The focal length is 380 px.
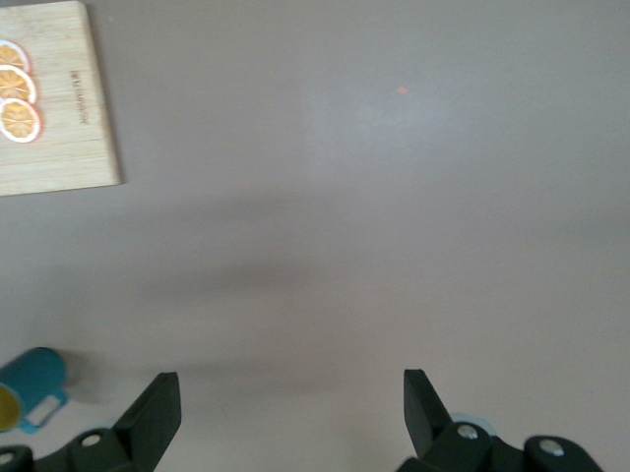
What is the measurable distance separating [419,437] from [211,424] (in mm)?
598

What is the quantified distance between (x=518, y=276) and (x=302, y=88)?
41.8cm

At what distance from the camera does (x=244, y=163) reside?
1.776 feet

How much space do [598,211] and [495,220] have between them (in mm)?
148

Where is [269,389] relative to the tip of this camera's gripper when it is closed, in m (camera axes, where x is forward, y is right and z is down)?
(0.454, -0.067, 0.188)

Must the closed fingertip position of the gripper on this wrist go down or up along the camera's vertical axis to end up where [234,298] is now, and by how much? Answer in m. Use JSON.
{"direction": "down", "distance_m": 0.034}

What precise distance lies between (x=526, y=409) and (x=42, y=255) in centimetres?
80.3

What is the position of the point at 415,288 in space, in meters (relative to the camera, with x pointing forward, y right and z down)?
(0.576, 0.149, 0.077)

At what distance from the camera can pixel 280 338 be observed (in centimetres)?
59.8

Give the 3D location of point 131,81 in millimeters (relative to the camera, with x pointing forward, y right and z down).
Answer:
(520, -256, -216)

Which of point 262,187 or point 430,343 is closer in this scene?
point 262,187

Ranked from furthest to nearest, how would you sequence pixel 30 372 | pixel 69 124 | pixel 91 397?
pixel 91 397 > pixel 30 372 > pixel 69 124

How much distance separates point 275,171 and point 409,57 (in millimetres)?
238

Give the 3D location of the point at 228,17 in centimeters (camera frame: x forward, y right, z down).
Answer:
(50.0, -11.7, -29.2)

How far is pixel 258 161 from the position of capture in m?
0.54

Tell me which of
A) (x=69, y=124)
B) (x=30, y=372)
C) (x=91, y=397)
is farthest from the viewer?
(x=91, y=397)

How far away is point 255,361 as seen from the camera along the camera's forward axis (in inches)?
23.91

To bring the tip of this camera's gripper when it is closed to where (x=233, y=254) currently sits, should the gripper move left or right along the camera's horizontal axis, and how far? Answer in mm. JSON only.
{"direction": "left", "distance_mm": 114}

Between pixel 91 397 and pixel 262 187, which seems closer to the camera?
pixel 262 187

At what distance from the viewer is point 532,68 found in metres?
0.51

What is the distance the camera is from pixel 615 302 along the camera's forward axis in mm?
575

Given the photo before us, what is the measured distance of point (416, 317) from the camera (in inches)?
23.08

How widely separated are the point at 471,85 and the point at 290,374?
0.51 meters

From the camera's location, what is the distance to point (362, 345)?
23.55 inches

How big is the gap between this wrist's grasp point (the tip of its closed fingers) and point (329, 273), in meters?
0.41

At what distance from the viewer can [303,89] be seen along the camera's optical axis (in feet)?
1.70
